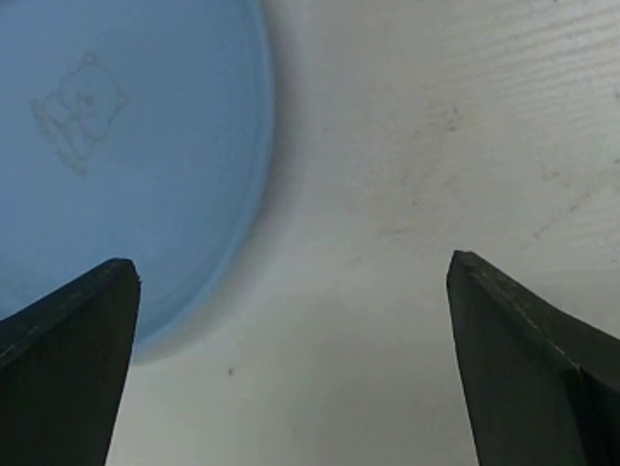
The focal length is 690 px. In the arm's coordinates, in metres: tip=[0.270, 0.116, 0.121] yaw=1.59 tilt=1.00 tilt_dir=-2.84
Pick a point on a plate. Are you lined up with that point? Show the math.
Plate: pixel (75, 72)
Going straight down, the gripper lands at: (414, 251)
Error right in the picture ≈ -0.143 m
Error up in the picture ≈ 0.076 m
Picture right, in the arm's axes = (cos(yaw), sin(yaw)) = (cos(1.59), sin(1.59)) = (-0.019, 1.000)
Picture up, in the arm's axes = (-sin(yaw), cos(yaw)) = (-1.000, -0.019)
Move = error right · picture right + error up · picture up = -0.143 · (-0.019, 1.000) + 0.076 · (-1.000, -0.019) = (-0.073, -0.144) m
Target = tip + move = (0.270, 0.116) + (-0.073, -0.144) = (0.197, -0.028) m
Length of the move = √((-0.073)² + (-0.144)²) = 0.161 m
Lined up (within 0.02 m)? 0.161 ≥ 0.02, so no
